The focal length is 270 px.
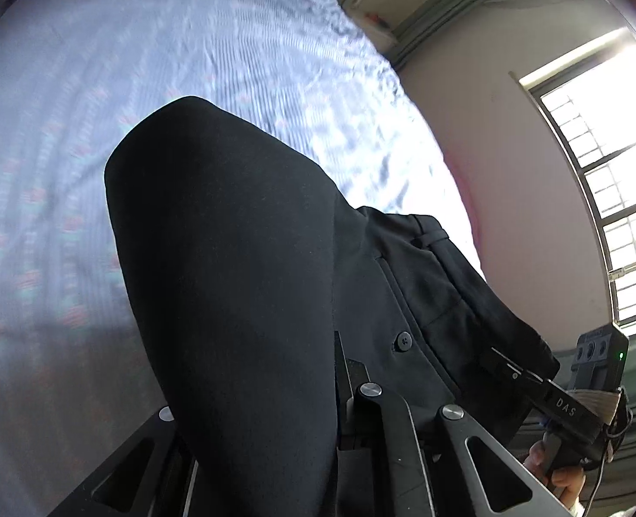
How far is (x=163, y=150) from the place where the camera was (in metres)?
0.065

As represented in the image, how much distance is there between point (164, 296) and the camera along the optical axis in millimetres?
61

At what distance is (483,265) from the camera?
1260 mm

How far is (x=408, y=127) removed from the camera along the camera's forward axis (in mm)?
593

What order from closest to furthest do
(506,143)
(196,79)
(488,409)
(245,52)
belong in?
(488,409)
(196,79)
(245,52)
(506,143)

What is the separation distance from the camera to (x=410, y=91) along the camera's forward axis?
1.441 m

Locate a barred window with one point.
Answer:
[609, 202]

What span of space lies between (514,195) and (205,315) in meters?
1.469

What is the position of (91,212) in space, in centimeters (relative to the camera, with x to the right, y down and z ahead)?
(-22.4, -5.0, 19.1)

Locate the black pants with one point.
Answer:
(235, 281)

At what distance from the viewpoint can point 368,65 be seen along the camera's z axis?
2.068 feet

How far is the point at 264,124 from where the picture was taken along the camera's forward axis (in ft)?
1.120

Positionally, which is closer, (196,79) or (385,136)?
(196,79)

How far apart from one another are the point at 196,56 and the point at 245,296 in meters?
0.462

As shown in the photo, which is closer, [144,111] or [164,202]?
[164,202]

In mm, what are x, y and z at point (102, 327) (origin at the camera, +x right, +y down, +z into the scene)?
(-186, 58, 170)

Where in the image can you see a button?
(403,341)

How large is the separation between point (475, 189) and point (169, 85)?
1.443 m

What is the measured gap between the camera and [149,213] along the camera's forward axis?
0.207 feet

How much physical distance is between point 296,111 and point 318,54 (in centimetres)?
28.0
